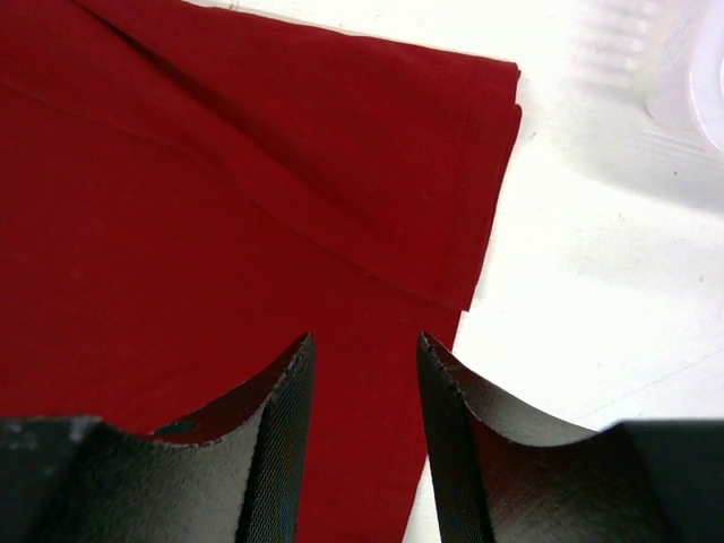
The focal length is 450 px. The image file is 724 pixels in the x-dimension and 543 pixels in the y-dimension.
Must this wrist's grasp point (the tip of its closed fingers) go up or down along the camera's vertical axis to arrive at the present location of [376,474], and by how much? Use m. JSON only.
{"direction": "down", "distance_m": 0.119}

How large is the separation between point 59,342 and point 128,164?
13.2 centimetres

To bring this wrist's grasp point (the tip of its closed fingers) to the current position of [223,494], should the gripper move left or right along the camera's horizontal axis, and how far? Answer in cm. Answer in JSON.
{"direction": "left", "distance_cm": 1.7}

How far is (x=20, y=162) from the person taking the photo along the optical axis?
0.911 ft

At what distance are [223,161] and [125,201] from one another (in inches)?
2.88

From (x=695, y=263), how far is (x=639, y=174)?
6.8 centimetres

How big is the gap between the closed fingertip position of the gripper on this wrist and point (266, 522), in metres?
0.079

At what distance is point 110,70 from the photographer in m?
0.257

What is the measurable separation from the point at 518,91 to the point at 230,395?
0.808 feet

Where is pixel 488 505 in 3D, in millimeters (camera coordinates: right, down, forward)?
(17, 32, 63)

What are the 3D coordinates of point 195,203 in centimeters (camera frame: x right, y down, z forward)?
(-11.1, -4.8, 28.0)

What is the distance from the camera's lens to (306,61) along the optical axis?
0.832 feet

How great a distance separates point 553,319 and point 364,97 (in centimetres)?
18.3

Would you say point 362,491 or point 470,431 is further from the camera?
point 362,491

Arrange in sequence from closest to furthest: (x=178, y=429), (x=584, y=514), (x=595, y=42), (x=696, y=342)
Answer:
(x=584, y=514), (x=178, y=429), (x=595, y=42), (x=696, y=342)

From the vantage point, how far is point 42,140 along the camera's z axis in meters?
0.275

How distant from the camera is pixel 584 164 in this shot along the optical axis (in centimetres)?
27.0

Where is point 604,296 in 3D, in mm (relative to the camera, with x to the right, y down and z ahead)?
(150, 12, 285)

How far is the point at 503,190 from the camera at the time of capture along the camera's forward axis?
275mm

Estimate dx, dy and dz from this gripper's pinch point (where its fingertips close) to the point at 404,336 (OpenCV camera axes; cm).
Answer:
(2.3, 2.0, 14.3)

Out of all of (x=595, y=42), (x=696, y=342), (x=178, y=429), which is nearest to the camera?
(x=178, y=429)

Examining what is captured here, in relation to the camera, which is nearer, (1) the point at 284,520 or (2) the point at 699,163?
(1) the point at 284,520

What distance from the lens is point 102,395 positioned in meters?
0.306

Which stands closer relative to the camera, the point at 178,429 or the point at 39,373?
the point at 178,429

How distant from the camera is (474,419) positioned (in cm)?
7.7

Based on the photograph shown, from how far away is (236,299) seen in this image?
292 millimetres

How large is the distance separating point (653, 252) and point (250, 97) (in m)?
0.264
